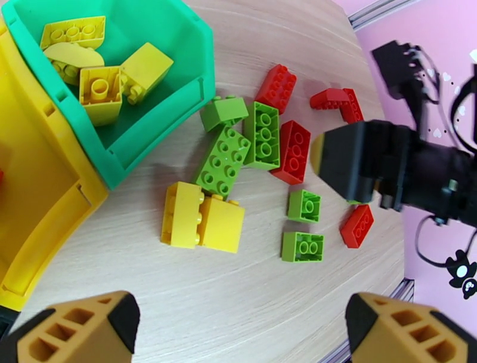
Give the straight-line distance between the red lego seen at (x=277, y=87) and the tool tip.
[1] 238 millimetres
[2] 486 millimetres
[3] 117 millimetres
[4] 57 millimetres
[1]
Give the straight-line distance between the yellow brick seen at (x=184, y=197) and the tool tip.
[1] 162 millimetres
[2] 111 millimetres
[2]
Give the straight-line distance between the yellow bin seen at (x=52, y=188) and the tool tip.
[1] 327 millimetres
[2] 167 millimetres
[2]
